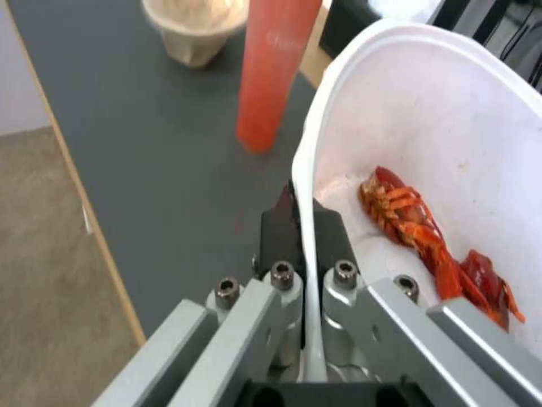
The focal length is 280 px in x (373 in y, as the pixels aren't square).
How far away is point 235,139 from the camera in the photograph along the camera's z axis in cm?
38.4

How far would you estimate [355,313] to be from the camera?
0.274 feet

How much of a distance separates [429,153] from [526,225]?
0.246 ft

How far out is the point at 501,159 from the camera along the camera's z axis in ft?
0.66

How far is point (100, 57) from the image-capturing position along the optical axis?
1.279 feet

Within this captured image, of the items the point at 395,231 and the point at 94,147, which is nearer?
the point at 395,231

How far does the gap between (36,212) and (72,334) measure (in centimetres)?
37.9

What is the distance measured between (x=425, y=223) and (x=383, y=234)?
0.03 metres

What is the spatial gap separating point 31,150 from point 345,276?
1370 mm

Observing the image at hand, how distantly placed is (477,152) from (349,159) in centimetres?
9.6

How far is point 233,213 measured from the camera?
0.32 meters

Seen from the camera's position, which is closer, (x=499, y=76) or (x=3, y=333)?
(x=499, y=76)

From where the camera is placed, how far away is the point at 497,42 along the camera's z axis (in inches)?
52.78

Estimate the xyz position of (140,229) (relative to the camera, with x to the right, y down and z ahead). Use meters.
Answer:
(-0.135, 0.021, 0.280)

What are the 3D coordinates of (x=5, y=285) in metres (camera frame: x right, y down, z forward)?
(-0.809, 0.187, 0.823)

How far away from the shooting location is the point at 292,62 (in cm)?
30.7

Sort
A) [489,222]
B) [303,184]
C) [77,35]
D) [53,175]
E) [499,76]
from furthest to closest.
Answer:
1. [53,175]
2. [77,35]
3. [489,222]
4. [499,76]
5. [303,184]

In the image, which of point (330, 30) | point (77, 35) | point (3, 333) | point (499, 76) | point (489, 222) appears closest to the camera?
point (499, 76)

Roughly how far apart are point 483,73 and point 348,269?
173 millimetres

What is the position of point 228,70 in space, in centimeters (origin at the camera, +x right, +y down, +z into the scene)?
(-7.3, -16.8, 46.3)

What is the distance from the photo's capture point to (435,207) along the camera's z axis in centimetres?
22.8

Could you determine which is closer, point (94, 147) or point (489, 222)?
point (489, 222)

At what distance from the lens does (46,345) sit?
0.78 m
